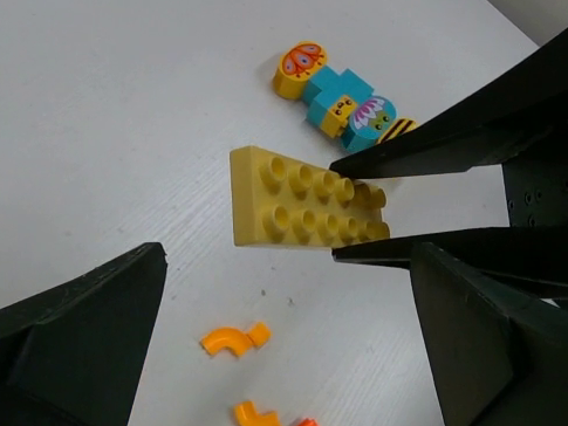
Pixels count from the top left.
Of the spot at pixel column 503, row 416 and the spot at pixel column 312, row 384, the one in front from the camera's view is the spot at pixel column 503, row 416.
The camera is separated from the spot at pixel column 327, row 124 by 478mm.
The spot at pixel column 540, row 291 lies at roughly 159mm from the camera.
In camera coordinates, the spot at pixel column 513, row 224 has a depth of 197mm.
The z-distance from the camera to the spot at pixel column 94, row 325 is 104mm.
